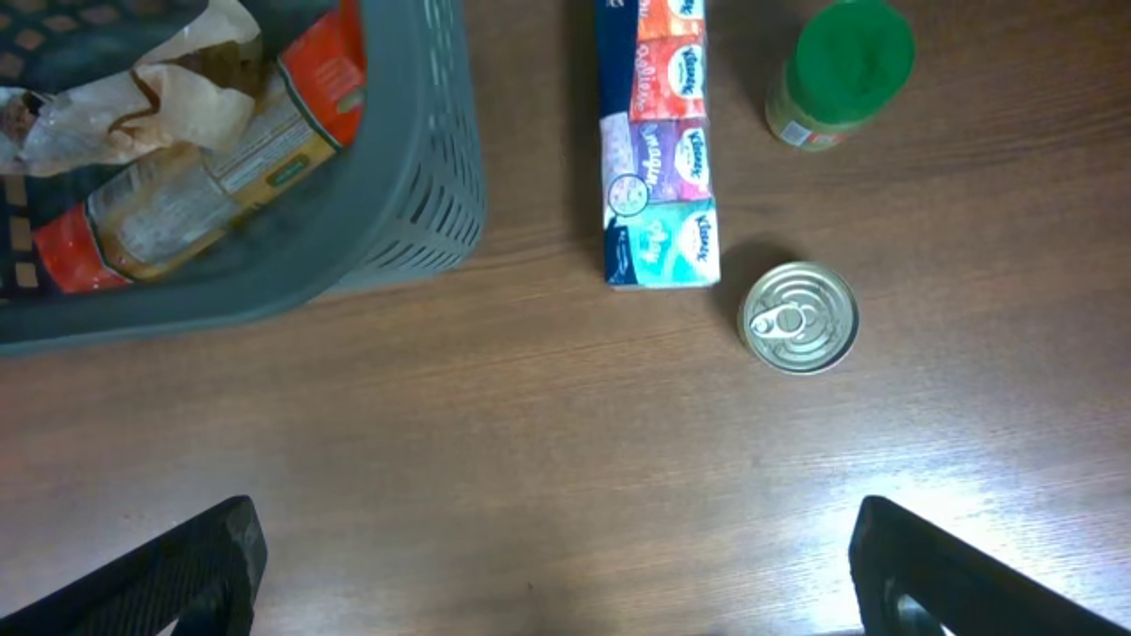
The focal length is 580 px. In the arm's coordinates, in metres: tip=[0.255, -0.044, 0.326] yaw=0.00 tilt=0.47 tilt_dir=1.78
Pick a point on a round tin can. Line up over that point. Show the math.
Round tin can: at (799, 318)
Where the gripper would land: (610, 377)
Gap right in the image ≈ 0.128 m
Gap up in the image ≈ 0.043 m
Image right, in the arm's axes = (cos(yaw), sin(yaw)) = (cos(0.00), sin(0.00)) = (1.000, 0.000)
Image up, in the arm's axes = (-sin(yaw), cos(yaw)) = (0.000, 1.000)
Move = gap right × image right + gap up × image up = 0.128 × (1.000, 0.000) + 0.043 × (0.000, 1.000) = (0.128, 0.043) m
Target = tip + move = (0.255, -0.044) + (0.128, 0.043) = (0.383, -0.001) m
Distance to move = √(0.128² + 0.043²) = 0.135 m
Lined up already (within 0.02 m)? 0.135 ≥ 0.02, so no
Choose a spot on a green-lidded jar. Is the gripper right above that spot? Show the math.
Green-lidded jar: at (840, 71)
Where the gripper would land: (610, 377)
Gap right in the image ≈ 0.137 m
Gap up in the image ≈ 0.186 m
Image right, in the arm's axes = (cos(yaw), sin(yaw)) = (cos(0.00), sin(0.00)) = (1.000, 0.000)
Image up, in the arm's axes = (-sin(yaw), cos(yaw)) = (0.000, 1.000)
Move = gap right × image right + gap up × image up = 0.137 × (1.000, 0.000) + 0.186 × (0.000, 1.000) = (0.137, 0.186) m
Target = tip + move = (0.255, -0.044) + (0.137, 0.186) = (0.392, 0.142) m
Distance to move = √(0.137² + 0.186²) = 0.231 m
Lined up (within 0.02 m)? 0.231 ≥ 0.02, so no
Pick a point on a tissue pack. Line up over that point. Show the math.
Tissue pack: at (660, 143)
Where the gripper would land: (610, 377)
Gap right in the image ≈ 0.034 m
Gap up in the image ≈ 0.155 m
Image right, in the arm's axes = (cos(yaw), sin(yaw)) = (cos(0.00), sin(0.00)) = (1.000, 0.000)
Image up, in the arm's axes = (-sin(yaw), cos(yaw)) = (0.000, 1.000)
Move = gap right × image right + gap up × image up = 0.034 × (1.000, 0.000) + 0.155 × (0.000, 1.000) = (0.034, 0.155) m
Target = tip + move = (0.255, -0.044) + (0.034, 0.155) = (0.289, 0.111) m
Distance to move = √(0.034² + 0.155²) = 0.159 m
Lined up already (within 0.02 m)? 0.159 ≥ 0.02, so no
